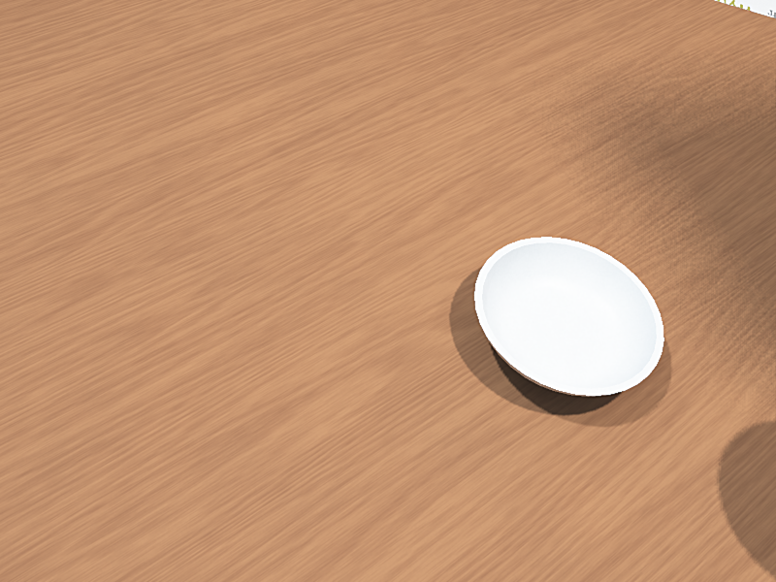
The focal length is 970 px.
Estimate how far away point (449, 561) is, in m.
0.33
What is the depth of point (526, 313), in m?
0.40
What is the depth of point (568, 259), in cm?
40.9
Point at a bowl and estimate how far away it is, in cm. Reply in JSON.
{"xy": [568, 316], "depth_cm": 40.2}
